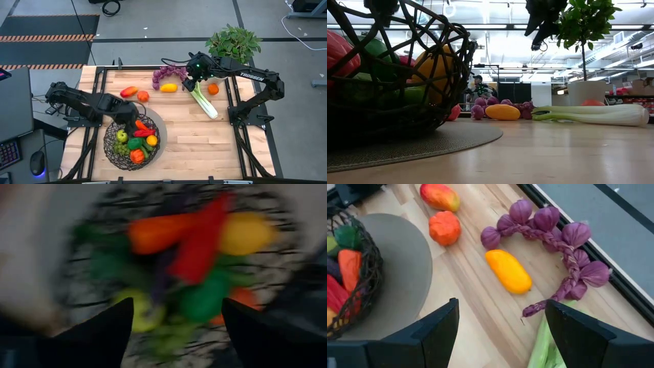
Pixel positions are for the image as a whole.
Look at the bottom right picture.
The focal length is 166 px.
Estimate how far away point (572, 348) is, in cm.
7.8
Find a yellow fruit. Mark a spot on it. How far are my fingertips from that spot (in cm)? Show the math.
Where the fingertips would meet: pixel (504, 305), depth ≈ 10.9 cm
Yellow fruit: pixel (509, 271), depth ≈ 32.9 cm
Forward = object depth - fingertip depth = 32.9 - 10.9 = 22.0 cm
Right of the fingertips ≈ 3.1 cm
Down from the fingertips ≈ -2.9 cm
Total distance = sqrt(forward^2 + right^2 + down^2) = sqrt(22.0^2 + 3.1^2 + (-2.9)^2) = 22.4 cm
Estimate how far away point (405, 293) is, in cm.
39.2
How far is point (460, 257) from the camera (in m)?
0.403
